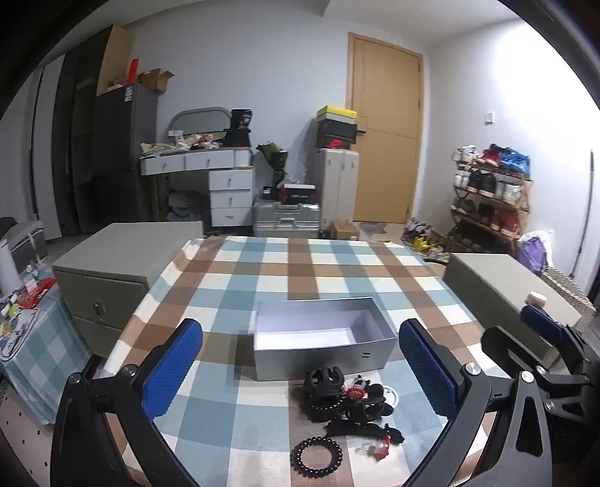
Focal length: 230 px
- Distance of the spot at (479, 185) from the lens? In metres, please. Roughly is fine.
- about 1.2 m
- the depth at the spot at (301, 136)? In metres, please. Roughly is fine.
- about 2.0 m
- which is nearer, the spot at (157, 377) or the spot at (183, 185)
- the spot at (157, 377)
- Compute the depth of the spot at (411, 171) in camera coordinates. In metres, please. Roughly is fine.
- about 2.2 m
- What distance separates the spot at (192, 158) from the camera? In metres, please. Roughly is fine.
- about 1.5 m
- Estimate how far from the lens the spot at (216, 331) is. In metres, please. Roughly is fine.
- about 0.3 m
